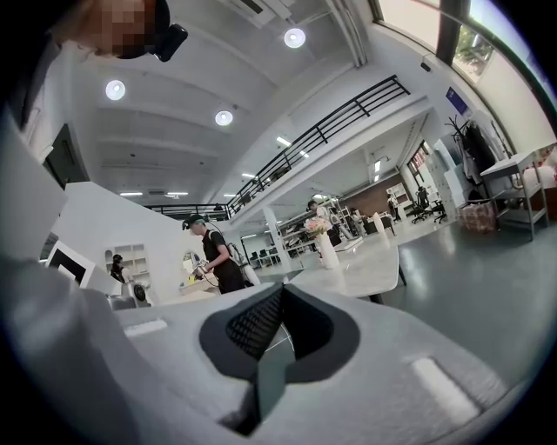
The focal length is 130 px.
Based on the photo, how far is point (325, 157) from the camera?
3.293 meters

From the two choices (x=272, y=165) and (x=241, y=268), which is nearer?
(x=241, y=268)

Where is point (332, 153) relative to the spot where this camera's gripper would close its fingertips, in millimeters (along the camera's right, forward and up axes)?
(1374, 3053, 1793)

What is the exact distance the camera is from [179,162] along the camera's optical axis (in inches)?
212.20

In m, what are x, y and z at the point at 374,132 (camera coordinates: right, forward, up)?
(2.260, 2.421, 2.075)

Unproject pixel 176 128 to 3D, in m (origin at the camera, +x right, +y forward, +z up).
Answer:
(-4.277, 3.898, 3.720)

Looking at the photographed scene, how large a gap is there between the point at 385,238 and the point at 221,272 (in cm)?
182.5

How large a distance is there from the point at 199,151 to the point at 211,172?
1622 millimetres

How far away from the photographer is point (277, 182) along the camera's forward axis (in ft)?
14.106

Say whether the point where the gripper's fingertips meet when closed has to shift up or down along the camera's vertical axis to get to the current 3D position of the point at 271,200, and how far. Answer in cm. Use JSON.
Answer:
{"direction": "up", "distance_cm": 71.2}

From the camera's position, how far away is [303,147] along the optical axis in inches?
153.20

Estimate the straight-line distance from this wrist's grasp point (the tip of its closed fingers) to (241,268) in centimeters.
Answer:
180.3

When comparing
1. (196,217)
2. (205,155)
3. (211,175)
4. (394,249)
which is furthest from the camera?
(211,175)

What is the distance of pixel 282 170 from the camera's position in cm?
453.4

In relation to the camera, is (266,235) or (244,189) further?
(266,235)

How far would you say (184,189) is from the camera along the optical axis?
281.04 inches

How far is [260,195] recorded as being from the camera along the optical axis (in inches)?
190.01

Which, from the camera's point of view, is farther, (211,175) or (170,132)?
(211,175)

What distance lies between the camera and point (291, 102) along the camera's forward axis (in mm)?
3791

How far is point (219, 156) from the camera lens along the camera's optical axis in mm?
6178

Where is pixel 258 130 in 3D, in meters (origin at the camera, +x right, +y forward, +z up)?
(-0.927, 4.790, 3.627)

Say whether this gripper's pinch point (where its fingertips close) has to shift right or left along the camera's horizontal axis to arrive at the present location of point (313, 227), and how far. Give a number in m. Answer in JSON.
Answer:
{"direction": "right", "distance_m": 0.220}

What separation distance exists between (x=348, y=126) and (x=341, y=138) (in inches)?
25.27

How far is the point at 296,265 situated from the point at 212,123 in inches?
265.45

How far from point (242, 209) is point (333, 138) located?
14.291 feet

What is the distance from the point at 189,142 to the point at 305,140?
5.098m

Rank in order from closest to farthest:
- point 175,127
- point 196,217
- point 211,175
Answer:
point 196,217 < point 175,127 < point 211,175
